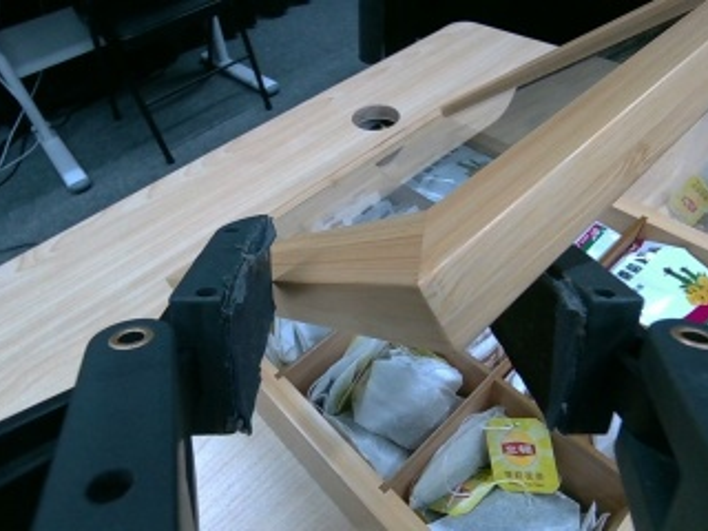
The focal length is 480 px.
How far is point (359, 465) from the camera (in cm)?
19.4
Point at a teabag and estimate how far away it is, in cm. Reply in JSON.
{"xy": [405, 399], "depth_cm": 22.2}
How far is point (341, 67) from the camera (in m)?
2.039
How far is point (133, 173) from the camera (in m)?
1.650
